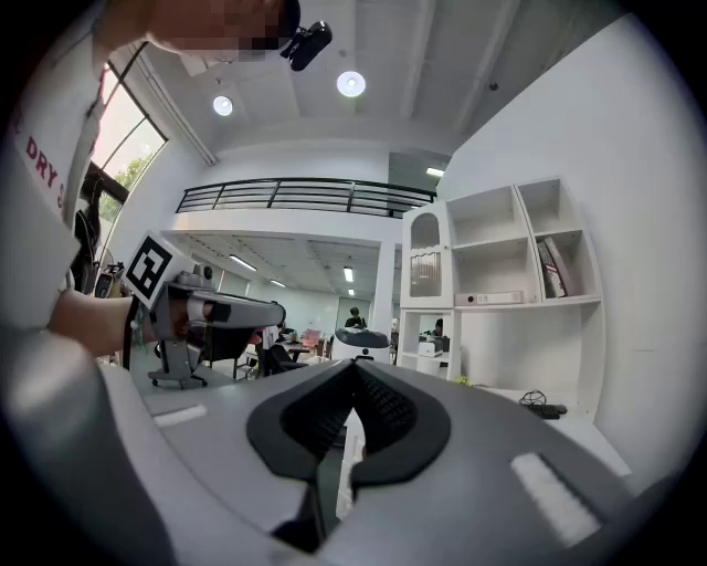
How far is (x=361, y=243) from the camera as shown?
2.60 meters

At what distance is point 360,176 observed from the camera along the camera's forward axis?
3.06m

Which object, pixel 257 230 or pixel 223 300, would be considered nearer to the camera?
pixel 223 300

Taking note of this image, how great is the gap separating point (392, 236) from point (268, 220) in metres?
2.10

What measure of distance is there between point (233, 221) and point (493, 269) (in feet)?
12.39

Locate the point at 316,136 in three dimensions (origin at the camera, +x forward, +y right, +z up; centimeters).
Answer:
(309.1, -88.4, 328.4)

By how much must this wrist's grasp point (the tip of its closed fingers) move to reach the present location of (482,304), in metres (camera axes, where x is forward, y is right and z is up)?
(0.541, 0.585, -0.061)

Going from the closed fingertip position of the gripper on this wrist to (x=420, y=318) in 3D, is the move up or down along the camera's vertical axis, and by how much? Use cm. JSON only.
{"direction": "down", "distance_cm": 21.1}

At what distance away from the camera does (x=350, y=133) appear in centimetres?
296.5

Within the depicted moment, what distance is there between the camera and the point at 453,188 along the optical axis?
209.8 cm

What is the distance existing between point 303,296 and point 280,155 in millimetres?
4546

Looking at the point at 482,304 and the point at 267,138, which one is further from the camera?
the point at 267,138

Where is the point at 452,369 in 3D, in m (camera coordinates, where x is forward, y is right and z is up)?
(0.688, 0.474, -0.440)

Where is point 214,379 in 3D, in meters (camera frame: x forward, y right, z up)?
(1.907, -2.182, -1.562)

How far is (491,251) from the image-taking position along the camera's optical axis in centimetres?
74.2

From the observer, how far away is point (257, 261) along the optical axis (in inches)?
178.24

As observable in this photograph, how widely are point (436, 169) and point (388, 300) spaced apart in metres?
3.44

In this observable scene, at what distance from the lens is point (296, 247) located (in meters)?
3.43

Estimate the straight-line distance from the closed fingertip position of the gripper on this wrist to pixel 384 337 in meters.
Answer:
1.42

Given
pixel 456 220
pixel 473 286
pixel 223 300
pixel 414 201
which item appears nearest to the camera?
pixel 223 300

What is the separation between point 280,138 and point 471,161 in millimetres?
4124

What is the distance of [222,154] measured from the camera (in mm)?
3434

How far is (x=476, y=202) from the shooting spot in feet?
2.66

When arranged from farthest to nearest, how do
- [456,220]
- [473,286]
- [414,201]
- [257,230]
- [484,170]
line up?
[414,201] → [257,230] → [484,170] → [456,220] → [473,286]

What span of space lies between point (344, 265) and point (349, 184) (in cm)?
195.5

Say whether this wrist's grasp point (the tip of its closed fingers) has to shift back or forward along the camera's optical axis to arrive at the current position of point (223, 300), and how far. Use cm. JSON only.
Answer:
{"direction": "forward", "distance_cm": 2.2}

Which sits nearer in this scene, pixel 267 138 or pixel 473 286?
pixel 473 286
